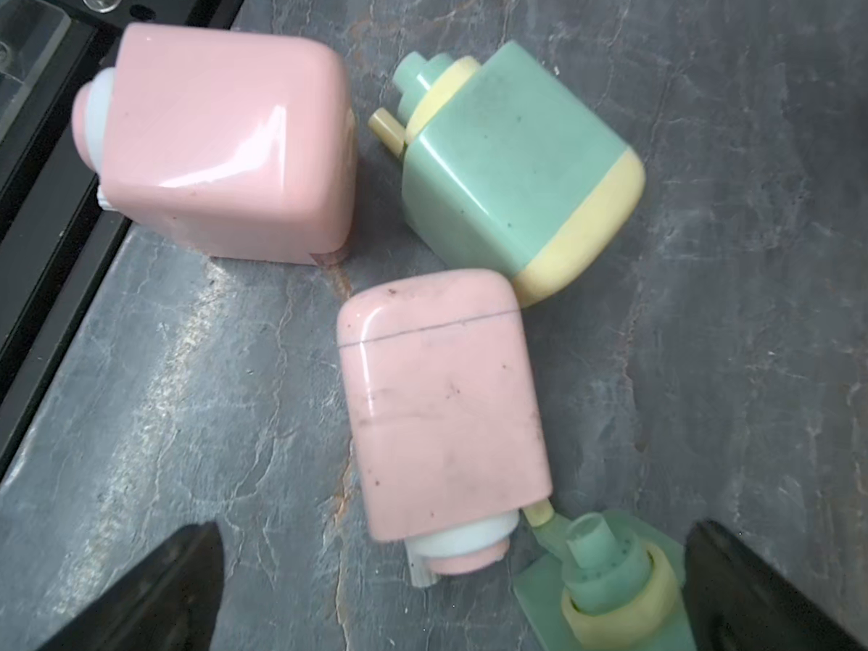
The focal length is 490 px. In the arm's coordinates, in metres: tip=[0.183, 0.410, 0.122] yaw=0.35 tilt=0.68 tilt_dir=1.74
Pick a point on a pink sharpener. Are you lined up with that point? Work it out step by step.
Pink sharpener: pixel (440, 409)
Where the gripper would land if lowered straight down: (435, 504)
Error right in the picture ≈ 0.001 m
Error up in the picture ≈ 0.022 m
Picture right, in the arm's axes = (cos(yaw), sin(yaw)) = (cos(0.35), sin(0.35)) = (0.939, 0.343)
Picture up, in the arm's axes = (-sin(yaw), cos(yaw)) = (-0.343, 0.939)
Move = error right * picture right + error up * picture up = 0.001 * (0.939, 0.343) + 0.022 * (-0.343, 0.939) = (-0.007, 0.021) m
New position = tip + move = (0.183, 0.410) + (-0.007, 0.021) = (0.176, 0.431) m
Distance to move = sqrt((-0.007)^2 + 0.021^2) = 0.022 m
Lined up (within 0.02 m)? 0.022 >= 0.02, so no
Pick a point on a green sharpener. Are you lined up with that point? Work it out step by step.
Green sharpener: pixel (605, 591)
Where the gripper would land if lowered straight down: (435, 504)
Error right in the picture ≈ 0.050 m
Error up in the picture ≈ -0.026 m
Picture right, in the arm's axes = (cos(yaw), sin(yaw)) = (cos(0.35), sin(0.35)) = (0.939, 0.343)
Picture up, in the arm's axes = (-sin(yaw), cos(yaw)) = (-0.343, 0.939)
Move = error right * picture right + error up * picture up = 0.050 * (0.939, 0.343) + (-0.026) * (-0.343, 0.939) = (0.056, -0.007) m
New position = tip + move = (0.183, 0.410) + (0.056, -0.007) = (0.239, 0.403) m
Distance to move = sqrt(0.056^2 + (-0.007)^2) = 0.056 m
Lined up (within 0.02 m)? 0.056 >= 0.02, so no
